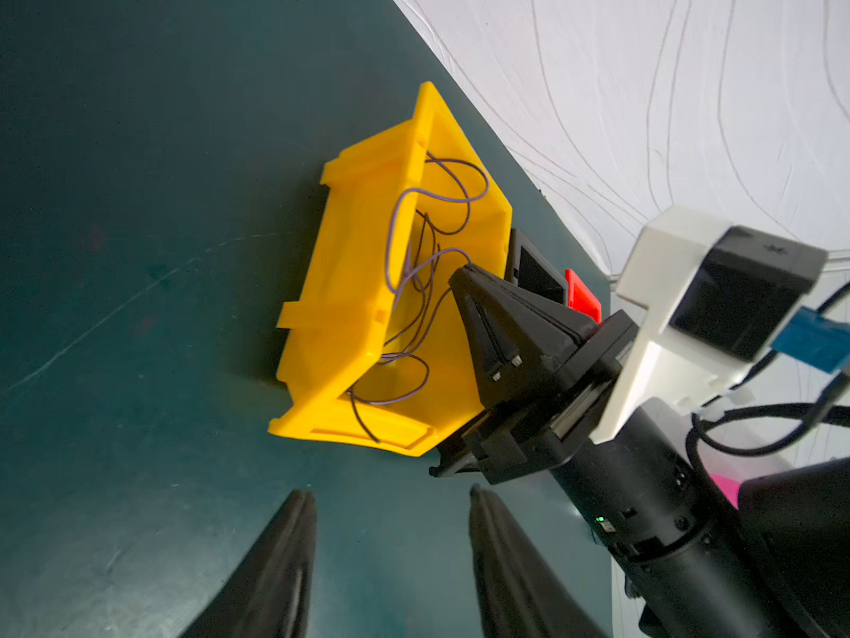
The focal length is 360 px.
Left or right: where is the yellow bin near (340,322) relative to the jaws?
Measured against the claw, the yellow bin near (340,322) lies left.
If we only count the gripper's forward direction, how far is the yellow bin near (340,322) from the fingertips?
The along-axis distance from the fingertips to the yellow bin near (340,322) works out to 8.2 cm.
